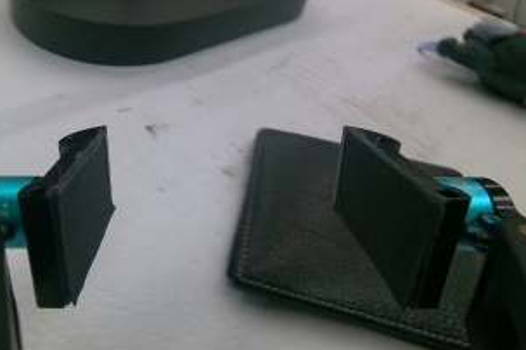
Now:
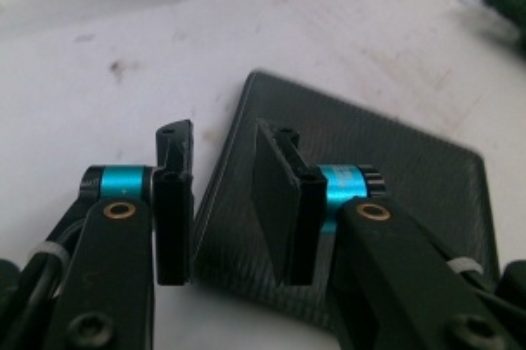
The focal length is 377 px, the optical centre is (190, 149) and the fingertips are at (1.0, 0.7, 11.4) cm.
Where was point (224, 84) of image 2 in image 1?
[236, 133]
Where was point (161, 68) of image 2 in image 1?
[185, 126]
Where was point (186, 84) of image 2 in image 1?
[206, 135]
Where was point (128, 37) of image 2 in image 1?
[157, 106]
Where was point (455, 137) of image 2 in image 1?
[434, 159]
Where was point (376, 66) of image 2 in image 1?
[357, 111]
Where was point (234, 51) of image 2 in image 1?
[240, 109]
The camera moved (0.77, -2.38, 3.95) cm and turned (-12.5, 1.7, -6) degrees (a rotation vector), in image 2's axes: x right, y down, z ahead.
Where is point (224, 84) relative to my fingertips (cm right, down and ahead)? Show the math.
Match in image 1: (236, 133)
Lens distortion: small
Corrected for the turn = (236, 133) rotated by (12.5, -1.7, 6) degrees = (232, 53)
Disparity in y = 53 - 84 = -31 px
Pixels from centre = 53 - 149 = -96 px
Depth = (focal length * move down - pixels from centre * move ahead) / disparity = (377 * (-2.38) - (-96) * 3.95) / (-31) = (-897.26 - (-379.2)) / (-31) = -518.06 / (-31) = 16.7 cm
Right of the camera = (x - centre x) * depth / focal length = (224 - 190) * 16.7 / 377 = 1.5 cm
Down from the camera = (y - centre y) * depth / focal length = (84 - 149) * 16.7 / 377 = -2.9 cm
Offset = (right, down, depth) - fingertips = (1.5, -2.9, 16.7) - (1.0, 0.7, 11.4) = (0.5, -3.6, 5.3) cm
Would the fingertips close on that exact spot? no
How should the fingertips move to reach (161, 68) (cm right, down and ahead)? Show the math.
Match in image 1: (185, 126)
Lens distortion: small
Corrected for the turn = (185, 126) rotated by (12.5, -1.7, 6) degrees = (180, 40)
Disparity in y = 40 - 68 = -28 px
Pixels from centre = 40 - 149 = -109 px
Depth = (focal length * move down - pixels from centre * move ahead) / disparity = (377 * (-2.38) - (-109) * 3.95) / (-28) = (-897.26 - (-430.55)) / (-28) = -466.71 / (-28) = 16.7 cm
Right of the camera = (x - centre x) * depth / focal length = (161 - 190) * 16.7 / 377 = -1.3 cm
Down from the camera = (y - centre y) * depth / focal length = (68 - 149) * 16.7 / 377 = -3.6 cm
Offset = (right, down, depth) - fingertips = (-1.3, -3.6, 16.7) - (1.0, 0.7, 11.4) = (-2.3, -4.3, 5.3) cm
Would the fingertips close on that exact spot? no
